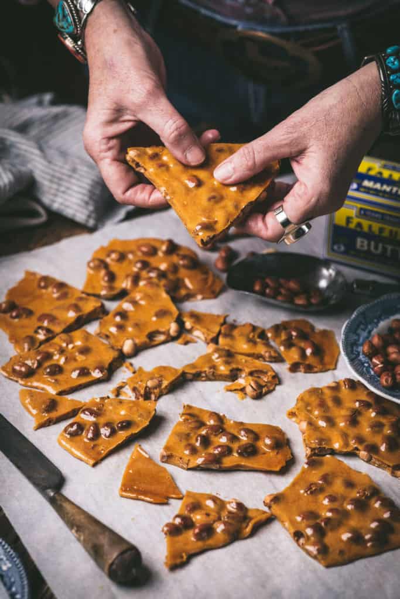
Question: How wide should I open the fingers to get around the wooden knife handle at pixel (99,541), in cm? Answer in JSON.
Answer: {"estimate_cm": 2.0}

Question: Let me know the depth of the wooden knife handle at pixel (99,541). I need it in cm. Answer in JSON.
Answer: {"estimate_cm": 61.1}

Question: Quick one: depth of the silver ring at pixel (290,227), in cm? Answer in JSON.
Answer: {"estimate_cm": 72.0}

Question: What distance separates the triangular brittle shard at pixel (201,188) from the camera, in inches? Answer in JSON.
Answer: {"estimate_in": 27.7}

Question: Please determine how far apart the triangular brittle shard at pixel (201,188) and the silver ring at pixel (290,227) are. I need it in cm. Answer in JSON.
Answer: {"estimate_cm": 7.3}

